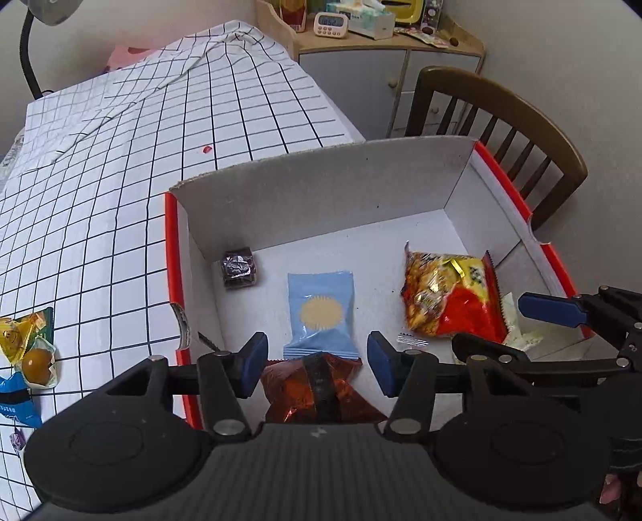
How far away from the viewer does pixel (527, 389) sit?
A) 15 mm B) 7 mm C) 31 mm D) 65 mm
D

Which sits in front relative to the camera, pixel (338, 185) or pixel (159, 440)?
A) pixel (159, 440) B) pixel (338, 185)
A

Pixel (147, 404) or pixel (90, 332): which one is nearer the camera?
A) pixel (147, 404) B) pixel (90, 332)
A

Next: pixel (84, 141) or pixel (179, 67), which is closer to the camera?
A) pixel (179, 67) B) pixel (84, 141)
B

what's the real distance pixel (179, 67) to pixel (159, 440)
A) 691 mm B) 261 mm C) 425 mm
A

